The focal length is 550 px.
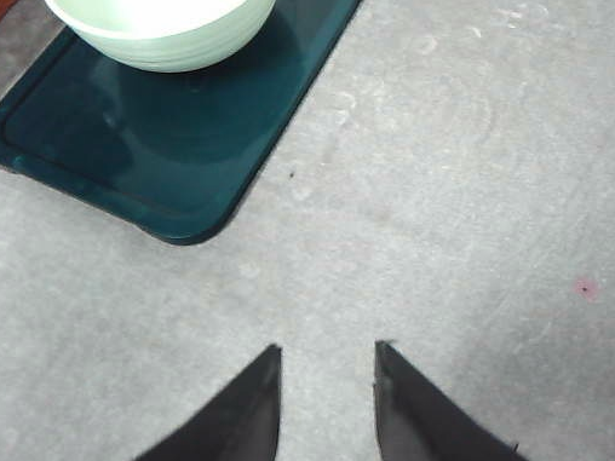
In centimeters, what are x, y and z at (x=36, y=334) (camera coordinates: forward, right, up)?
(27.8, -13.4, -5.2)

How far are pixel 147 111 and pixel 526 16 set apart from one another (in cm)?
23.5

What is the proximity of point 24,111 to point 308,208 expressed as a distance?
183 mm

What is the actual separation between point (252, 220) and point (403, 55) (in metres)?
0.14

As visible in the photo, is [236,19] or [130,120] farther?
[130,120]

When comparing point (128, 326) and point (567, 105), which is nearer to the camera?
point (128, 326)

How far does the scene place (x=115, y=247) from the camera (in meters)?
0.29

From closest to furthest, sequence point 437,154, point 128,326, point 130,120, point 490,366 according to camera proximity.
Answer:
1. point 490,366
2. point 128,326
3. point 437,154
4. point 130,120

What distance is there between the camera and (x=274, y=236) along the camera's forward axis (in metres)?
0.29

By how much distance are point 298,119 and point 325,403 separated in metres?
0.16

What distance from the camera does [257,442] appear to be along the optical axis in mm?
95

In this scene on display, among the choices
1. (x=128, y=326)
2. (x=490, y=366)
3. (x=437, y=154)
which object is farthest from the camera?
(x=437, y=154)

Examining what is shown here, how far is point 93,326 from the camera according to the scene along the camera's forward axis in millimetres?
276

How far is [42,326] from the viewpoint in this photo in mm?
279

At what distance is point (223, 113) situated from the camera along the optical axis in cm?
31.9

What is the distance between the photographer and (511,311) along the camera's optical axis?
0.26 m

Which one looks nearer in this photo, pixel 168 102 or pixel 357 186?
pixel 357 186

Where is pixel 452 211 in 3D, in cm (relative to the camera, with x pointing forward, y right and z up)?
(28.3, 7.5, 1.0)

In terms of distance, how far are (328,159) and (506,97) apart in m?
0.11

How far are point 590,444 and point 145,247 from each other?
22.9 cm

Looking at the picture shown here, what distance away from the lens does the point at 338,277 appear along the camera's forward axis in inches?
10.77

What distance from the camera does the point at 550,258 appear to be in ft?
0.87

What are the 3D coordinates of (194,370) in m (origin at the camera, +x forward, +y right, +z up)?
(0.262, -0.053, -0.066)
